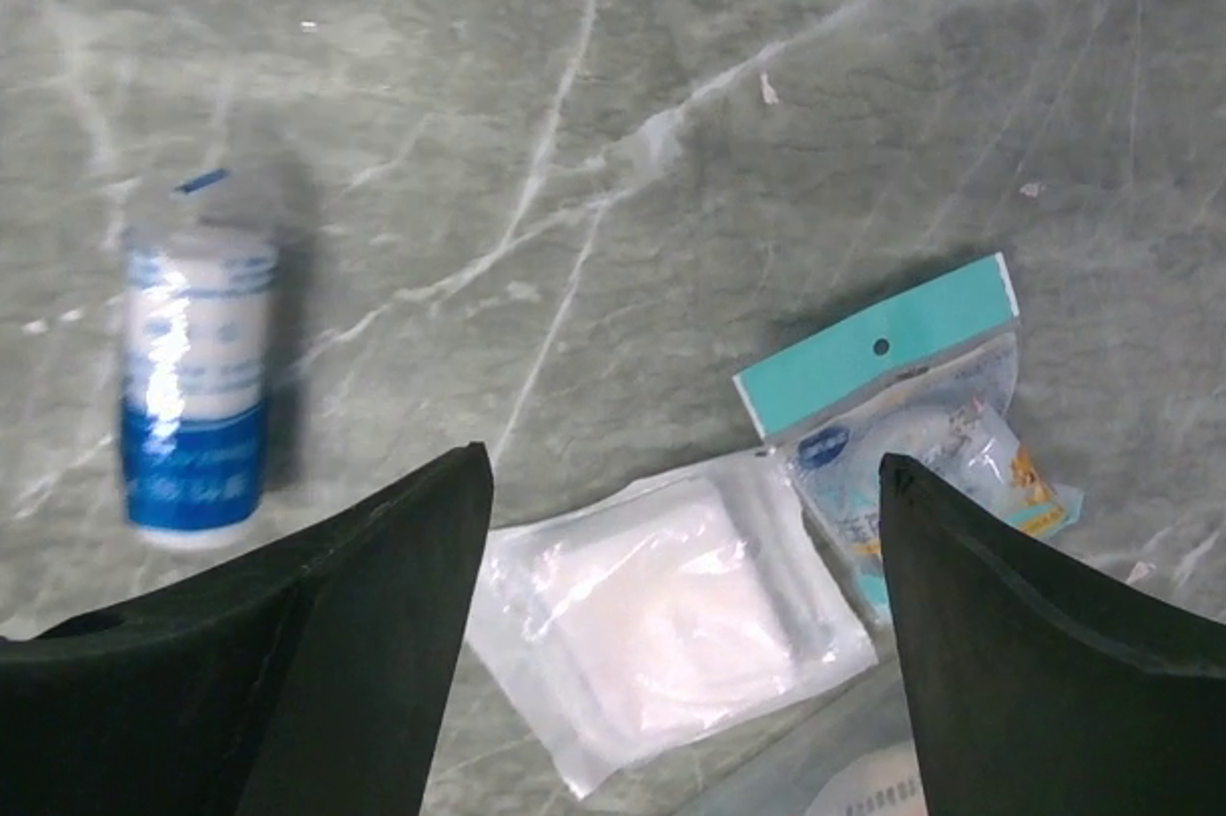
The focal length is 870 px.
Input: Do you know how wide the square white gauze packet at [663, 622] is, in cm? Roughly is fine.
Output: 11
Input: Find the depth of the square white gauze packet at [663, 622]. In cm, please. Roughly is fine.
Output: 26
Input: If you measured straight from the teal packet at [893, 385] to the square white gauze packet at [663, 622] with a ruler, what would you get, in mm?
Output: 96
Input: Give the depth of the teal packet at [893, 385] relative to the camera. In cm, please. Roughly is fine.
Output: 24
